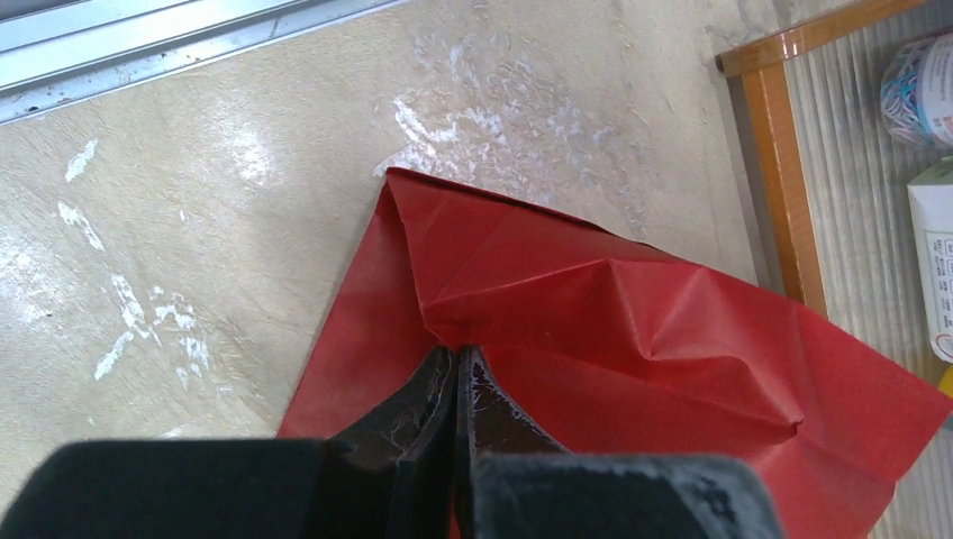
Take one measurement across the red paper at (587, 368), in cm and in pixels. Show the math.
Actual size ≈ 24.1 cm
Endpoints: (335, 301), (916, 457)
Size in pixels = √((916 − 335)² + (457 − 301)²) = 602 px
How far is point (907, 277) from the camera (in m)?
0.287
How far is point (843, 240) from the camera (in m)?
0.271
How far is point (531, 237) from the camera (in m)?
0.188
